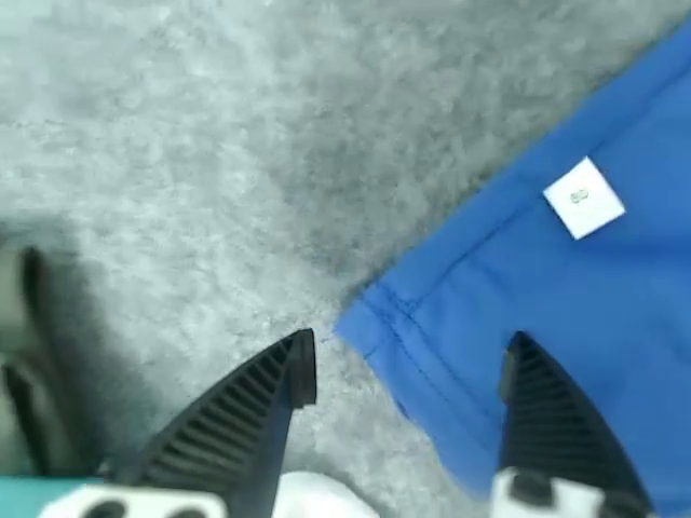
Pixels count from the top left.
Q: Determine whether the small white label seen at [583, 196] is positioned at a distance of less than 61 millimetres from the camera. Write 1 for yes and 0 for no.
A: 0
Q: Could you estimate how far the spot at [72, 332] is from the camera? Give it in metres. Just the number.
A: 0.152
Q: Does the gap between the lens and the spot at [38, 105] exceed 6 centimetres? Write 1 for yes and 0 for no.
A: 1
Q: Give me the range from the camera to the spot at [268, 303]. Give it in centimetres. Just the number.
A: 14.7
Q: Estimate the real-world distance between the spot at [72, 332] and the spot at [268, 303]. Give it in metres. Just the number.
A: 0.062
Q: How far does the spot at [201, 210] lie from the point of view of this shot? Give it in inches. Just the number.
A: 5.6
